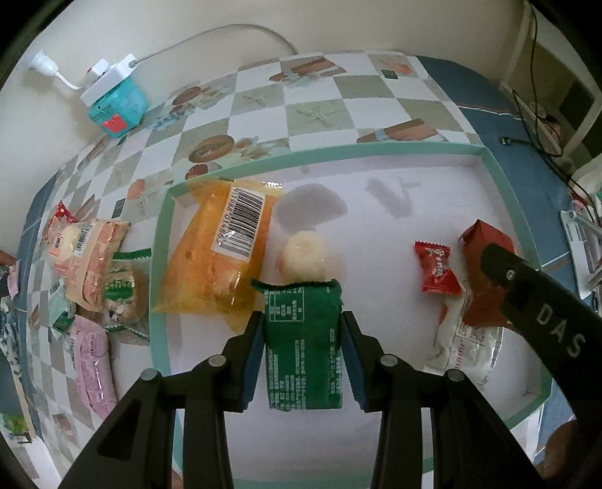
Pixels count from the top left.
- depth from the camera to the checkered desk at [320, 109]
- 0.212m.
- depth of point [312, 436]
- 0.123m.
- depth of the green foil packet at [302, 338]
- 0.115m.
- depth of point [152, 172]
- 0.217m.
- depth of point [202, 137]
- 0.222m.
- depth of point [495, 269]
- 0.094m.
